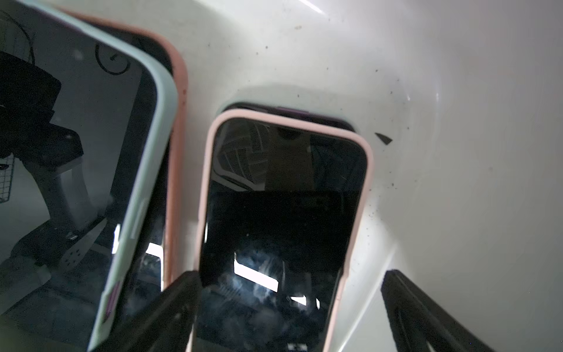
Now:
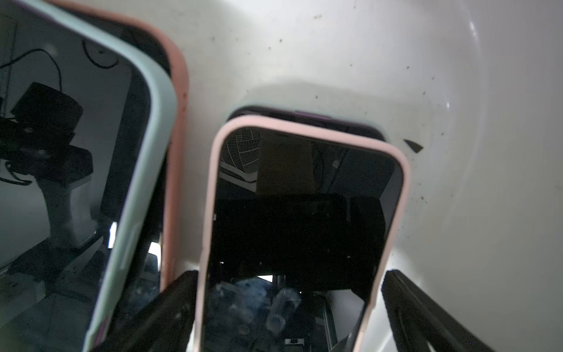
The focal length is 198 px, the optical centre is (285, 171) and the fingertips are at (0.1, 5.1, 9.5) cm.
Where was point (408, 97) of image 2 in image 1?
[377, 95]
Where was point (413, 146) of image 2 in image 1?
[384, 138]
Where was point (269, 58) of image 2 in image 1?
[257, 62]
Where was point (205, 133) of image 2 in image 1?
[201, 126]
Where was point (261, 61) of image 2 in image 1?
[250, 64]
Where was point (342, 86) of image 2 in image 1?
[320, 86]
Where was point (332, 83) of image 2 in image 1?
[312, 84]
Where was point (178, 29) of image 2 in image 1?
[178, 37]
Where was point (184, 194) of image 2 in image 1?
[182, 180]
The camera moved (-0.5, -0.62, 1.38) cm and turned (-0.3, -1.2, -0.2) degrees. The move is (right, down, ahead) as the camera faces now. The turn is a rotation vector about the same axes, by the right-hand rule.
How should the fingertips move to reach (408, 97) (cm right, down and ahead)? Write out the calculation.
Match in image 1: (377, 95)
Lens distortion: small
Corrected for the turn = (377, 95) rotated by (0.3, 1.2, 0.2) degrees = (383, 93)
Parallax in x = 383 - 408 = -25 px
Pixels from centre = 383 - 285 = 98 px
Depth = (focal length * move right - pixels from centre * move ahead) / parallax = (198 * (-0.5) - 98 * 1.38) / (-25) = (-99 - 135.24) / (-25) = -234.24 / (-25) = 9.4 cm
Right of the camera: about 5.8 cm
Down from the camera: about -3.3 cm
From the fingertips = (right, down, depth) - fingertips = (5.8, -3.3, 9.4) - (0.1, 5.1, 9.5) = (5.7, -8.4, -0.1) cm
Between the fingers? no
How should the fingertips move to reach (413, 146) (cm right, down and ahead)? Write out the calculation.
Match in image 1: (384, 138)
Lens distortion: small
Corrected for the turn = (384, 138) rotated by (0.3, 1.2, 0.2) degrees = (389, 137)
Parallax in x = 389 - 413 = -24 px
Pixels from centre = 389 - 285 = 104 px
Depth = (focal length * move right - pixels from centre * move ahead) / parallax = (198 * (-0.5) - 104 * 1.38) / (-24) = (-99 - 143.52) / (-24) = -242.52 / (-24) = 10.1 cm
Right of the camera = (x - centre x) * depth / focal length = (413 - 285) * 10.1 / 198 = 6.5 cm
Down from the camera = (y - centre y) * depth / focal length = (146 - 171) * 10.1 / 198 = -1.3 cm
From the fingertips = (right, down, depth) - fingertips = (6.5, -1.3, 10.1) - (0.1, 5.1, 9.5) = (6.4, -6.4, 0.6) cm
Between the fingers? no
